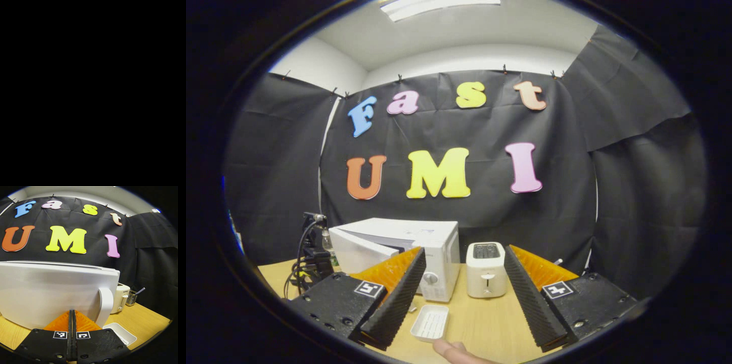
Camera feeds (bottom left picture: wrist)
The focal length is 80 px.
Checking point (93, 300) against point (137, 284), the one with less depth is point (93, 300).
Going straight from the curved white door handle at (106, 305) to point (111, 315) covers 10.5 inches.
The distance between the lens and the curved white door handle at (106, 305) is 4.8 inches.
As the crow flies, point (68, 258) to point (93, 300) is 21.8 inches.
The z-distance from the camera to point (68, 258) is 24.4 inches.
